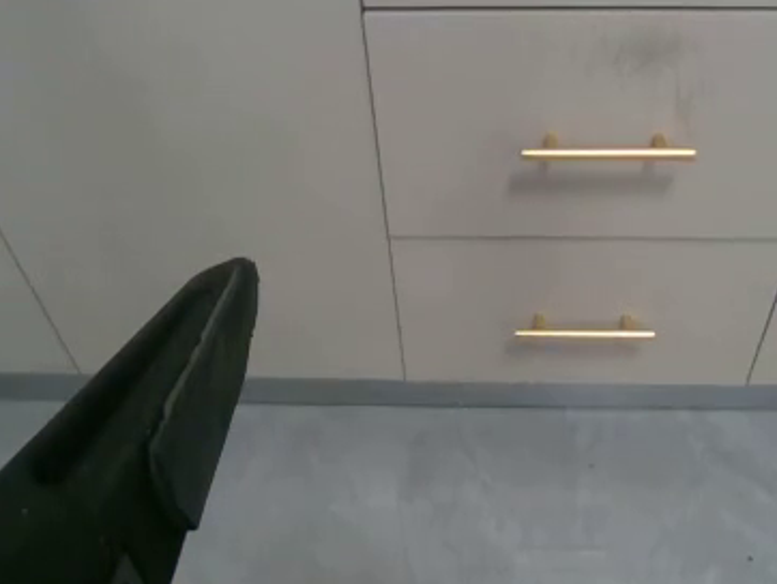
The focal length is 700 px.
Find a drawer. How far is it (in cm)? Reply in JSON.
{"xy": [694, 286], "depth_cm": 72.8}
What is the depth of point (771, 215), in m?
0.66
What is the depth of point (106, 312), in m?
0.78
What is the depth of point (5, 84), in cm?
59.1
